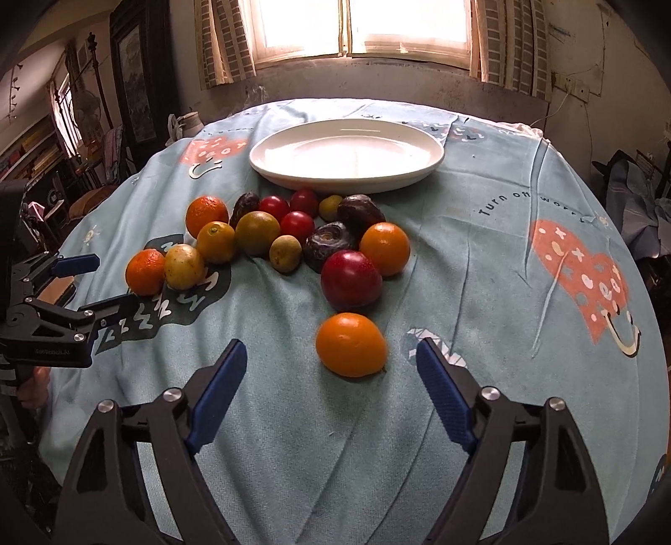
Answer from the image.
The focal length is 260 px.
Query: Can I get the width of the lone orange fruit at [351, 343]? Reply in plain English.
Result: About 3.8 cm across.
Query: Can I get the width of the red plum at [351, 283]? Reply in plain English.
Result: About 3.7 cm across.
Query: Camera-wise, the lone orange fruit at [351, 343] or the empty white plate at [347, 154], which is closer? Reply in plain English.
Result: the lone orange fruit
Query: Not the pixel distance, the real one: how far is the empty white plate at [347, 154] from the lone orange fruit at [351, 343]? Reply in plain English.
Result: Best guess: 29.2 cm.
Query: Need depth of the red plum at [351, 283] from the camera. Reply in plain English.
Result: Roughly 15.6 cm from the viewpoint.
